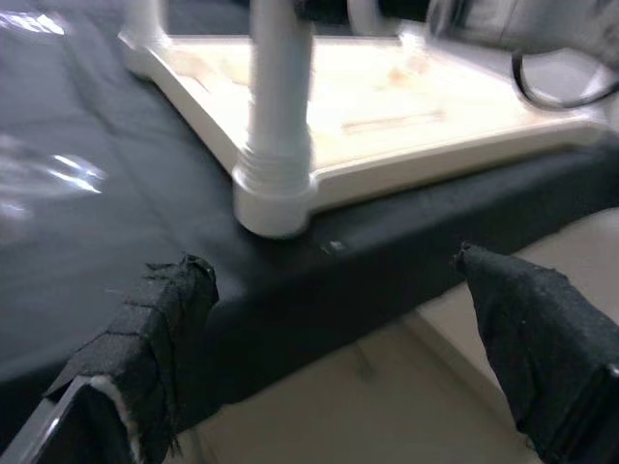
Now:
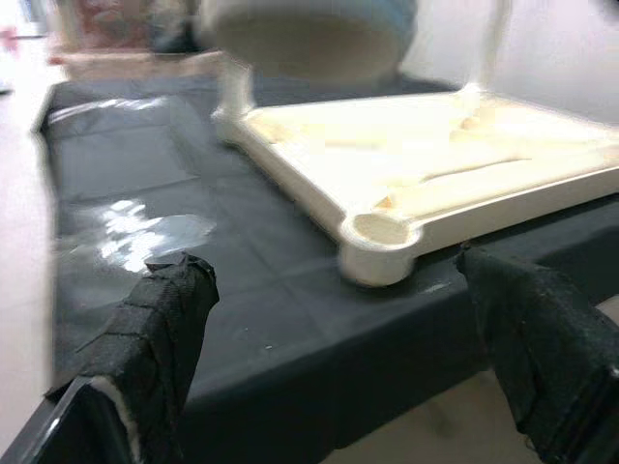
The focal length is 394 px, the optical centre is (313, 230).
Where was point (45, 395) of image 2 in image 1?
on the gripper
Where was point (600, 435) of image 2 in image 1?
on the gripper
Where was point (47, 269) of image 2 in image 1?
out of view
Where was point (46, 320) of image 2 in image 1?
out of view
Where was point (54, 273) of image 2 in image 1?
out of view
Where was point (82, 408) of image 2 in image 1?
on the gripper
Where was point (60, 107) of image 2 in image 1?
out of view
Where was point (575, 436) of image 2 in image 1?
on the gripper
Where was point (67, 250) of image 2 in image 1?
out of view
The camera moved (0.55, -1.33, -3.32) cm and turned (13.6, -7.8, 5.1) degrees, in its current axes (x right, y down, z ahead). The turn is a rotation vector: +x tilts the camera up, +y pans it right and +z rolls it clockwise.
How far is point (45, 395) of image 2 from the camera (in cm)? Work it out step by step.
In image 1: it moves with the camera, so can't triangulate
Depth ≈ 5.7 cm
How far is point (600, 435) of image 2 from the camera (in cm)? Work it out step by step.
In image 1: it moves with the camera, so can't triangulate
Depth ≈ 6.1 cm
